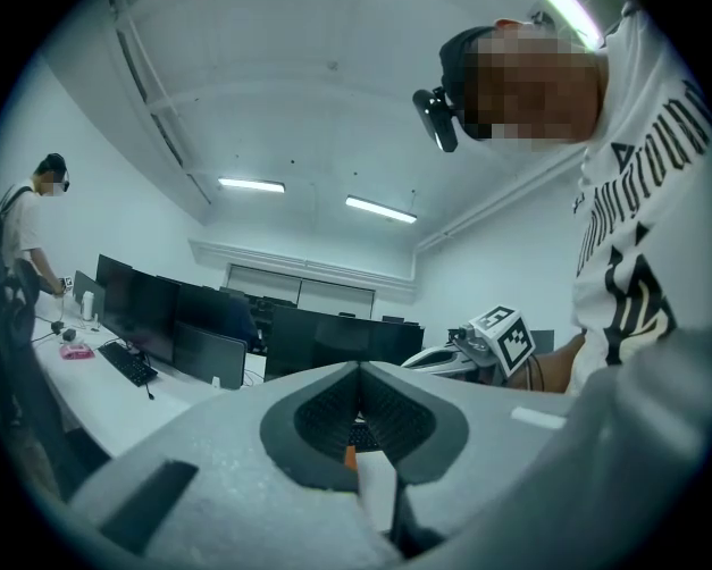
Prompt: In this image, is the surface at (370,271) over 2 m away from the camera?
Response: Yes.

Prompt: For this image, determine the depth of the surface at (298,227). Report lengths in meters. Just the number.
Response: 3.46

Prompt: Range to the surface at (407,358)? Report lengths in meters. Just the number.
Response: 0.68

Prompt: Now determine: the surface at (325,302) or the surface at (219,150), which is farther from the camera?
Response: surface at (325,302)

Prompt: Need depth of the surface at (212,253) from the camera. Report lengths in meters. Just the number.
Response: 3.14

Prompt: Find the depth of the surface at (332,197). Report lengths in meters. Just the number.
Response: 3.13

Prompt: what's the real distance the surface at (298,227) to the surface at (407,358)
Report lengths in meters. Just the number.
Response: 3.50

